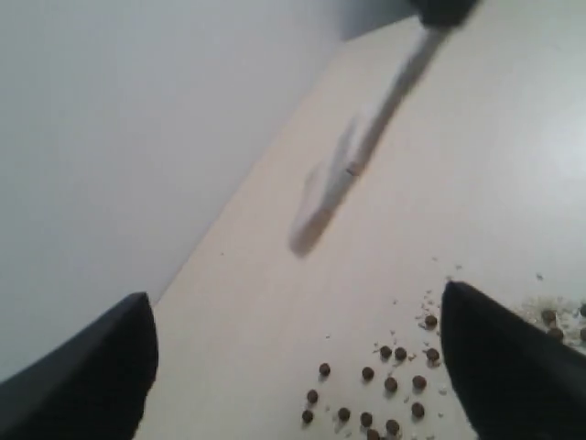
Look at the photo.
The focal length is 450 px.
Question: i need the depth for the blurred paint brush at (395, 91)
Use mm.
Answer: Approximately 613 mm.

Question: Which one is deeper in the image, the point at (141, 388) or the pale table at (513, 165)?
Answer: The pale table at (513, 165).

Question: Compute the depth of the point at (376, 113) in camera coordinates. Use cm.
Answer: Approximately 59.0 cm.

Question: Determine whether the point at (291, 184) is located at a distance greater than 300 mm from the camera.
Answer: Yes.

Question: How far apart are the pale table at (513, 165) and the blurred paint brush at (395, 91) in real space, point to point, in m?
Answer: Approximately 0.264 m.

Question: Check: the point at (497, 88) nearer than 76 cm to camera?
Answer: Yes.

